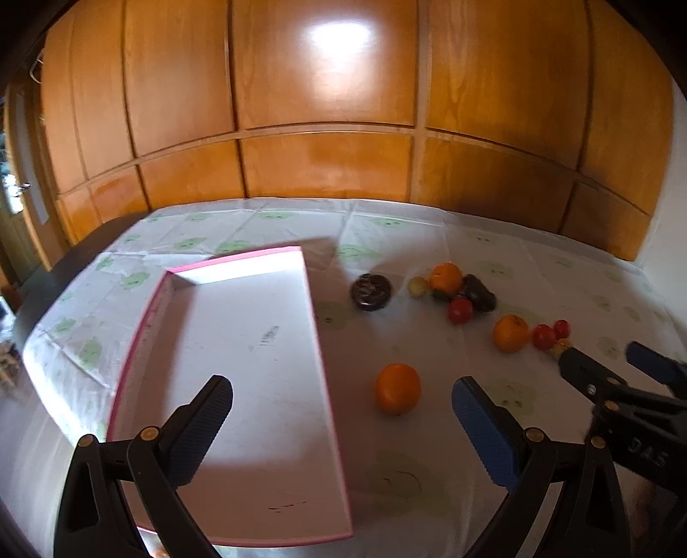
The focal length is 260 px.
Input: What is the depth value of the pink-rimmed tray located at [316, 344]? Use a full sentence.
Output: In camera coordinates, the pink-rimmed tray located at [316, 344] has a depth of 8.0 inches.
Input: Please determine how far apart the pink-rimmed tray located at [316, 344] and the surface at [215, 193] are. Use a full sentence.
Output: The estimated distance from the surface at [215, 193] to the pink-rimmed tray located at [316, 344] is 22.1 inches.
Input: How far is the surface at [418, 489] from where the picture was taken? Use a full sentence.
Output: The depth of the surface at [418, 489] is 5.6 inches.
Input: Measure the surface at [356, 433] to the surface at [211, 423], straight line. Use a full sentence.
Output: The distance separating the surface at [356, 433] and the surface at [211, 423] is roughly 5.0 inches.
